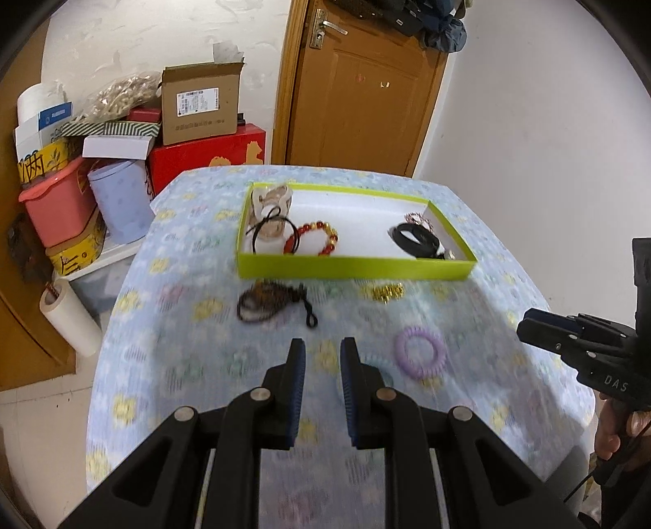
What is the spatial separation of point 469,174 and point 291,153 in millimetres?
978

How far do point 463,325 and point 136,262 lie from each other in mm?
369

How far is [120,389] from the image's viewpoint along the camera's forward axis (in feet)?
0.421

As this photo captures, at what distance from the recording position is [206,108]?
592 millimetres

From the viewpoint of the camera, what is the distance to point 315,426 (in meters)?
0.147

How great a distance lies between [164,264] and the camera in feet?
0.761

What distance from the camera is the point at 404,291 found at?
260mm

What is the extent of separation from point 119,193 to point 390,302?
0.730 meters

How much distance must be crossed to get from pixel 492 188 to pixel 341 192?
3.877ft

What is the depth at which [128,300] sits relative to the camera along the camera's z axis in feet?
0.621

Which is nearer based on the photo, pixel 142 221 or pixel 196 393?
pixel 196 393

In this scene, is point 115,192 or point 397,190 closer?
point 397,190

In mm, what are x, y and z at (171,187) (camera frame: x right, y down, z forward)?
(-264, -137, 362)

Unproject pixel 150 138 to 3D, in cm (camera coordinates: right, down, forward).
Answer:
(-46.3, -34.6, 49.3)

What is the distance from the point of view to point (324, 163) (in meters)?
1.106

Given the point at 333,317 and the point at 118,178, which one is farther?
the point at 118,178

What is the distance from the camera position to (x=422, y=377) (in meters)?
0.185

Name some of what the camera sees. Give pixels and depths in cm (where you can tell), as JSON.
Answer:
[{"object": "paper roll", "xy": [69, 322]}, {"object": "green-walled tray", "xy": [353, 269], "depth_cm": 24.9}, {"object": "wooden door", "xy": [358, 93], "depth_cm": 92.2}, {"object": "black band", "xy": [413, 240]}, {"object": "dark cord bracelet", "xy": [263, 304]}, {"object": "purple coil tie", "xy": [419, 351]}]
